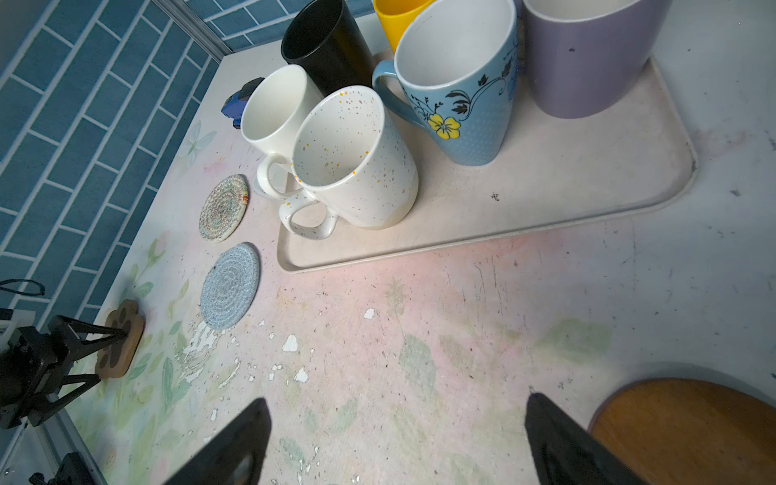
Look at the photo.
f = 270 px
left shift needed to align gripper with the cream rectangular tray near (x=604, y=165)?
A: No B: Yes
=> A: No
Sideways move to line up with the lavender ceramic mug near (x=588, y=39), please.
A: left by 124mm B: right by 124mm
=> B: right by 124mm
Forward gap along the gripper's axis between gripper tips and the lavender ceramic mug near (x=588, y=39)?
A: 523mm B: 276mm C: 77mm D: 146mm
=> D: 146mm
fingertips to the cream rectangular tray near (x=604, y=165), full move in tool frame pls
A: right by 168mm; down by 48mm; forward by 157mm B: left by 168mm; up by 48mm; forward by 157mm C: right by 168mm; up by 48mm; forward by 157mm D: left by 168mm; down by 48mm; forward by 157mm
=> C: right by 168mm; up by 48mm; forward by 157mm
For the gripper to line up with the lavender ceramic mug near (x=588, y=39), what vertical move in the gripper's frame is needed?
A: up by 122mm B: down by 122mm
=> A: up by 122mm
